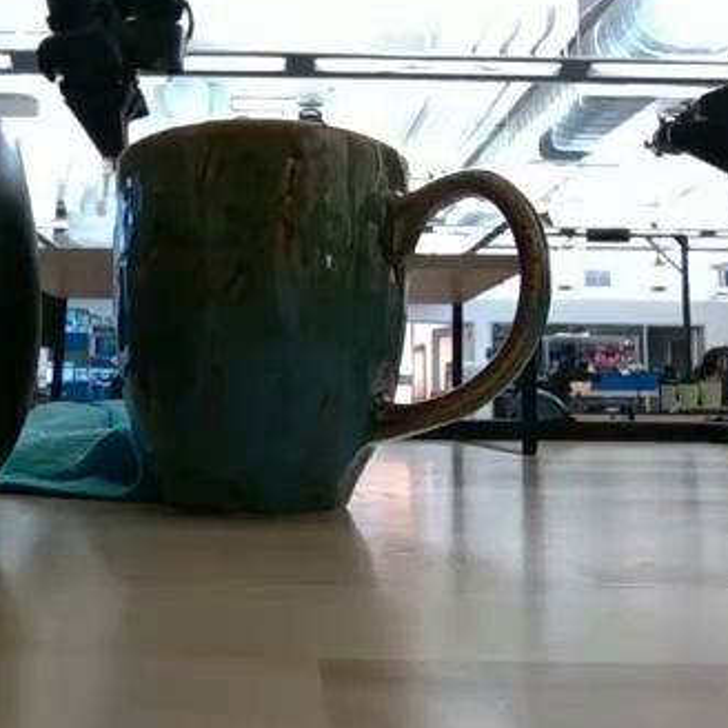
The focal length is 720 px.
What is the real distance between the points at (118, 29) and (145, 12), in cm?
8.7
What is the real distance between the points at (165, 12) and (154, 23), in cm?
9.0
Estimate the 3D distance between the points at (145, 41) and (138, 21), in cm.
1.8
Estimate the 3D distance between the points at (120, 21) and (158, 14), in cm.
8.8
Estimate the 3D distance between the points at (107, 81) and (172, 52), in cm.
6.3
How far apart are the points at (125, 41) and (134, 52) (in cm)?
1.2
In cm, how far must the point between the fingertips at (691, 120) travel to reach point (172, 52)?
41.8
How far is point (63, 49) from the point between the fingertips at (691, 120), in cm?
43.5
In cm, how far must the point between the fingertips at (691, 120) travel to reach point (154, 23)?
43.6
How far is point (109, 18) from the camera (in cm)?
62.9
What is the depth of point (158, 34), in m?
0.632
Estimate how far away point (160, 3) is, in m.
0.696
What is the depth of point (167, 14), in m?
0.715
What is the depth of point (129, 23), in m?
0.632
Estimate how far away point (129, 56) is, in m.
0.653
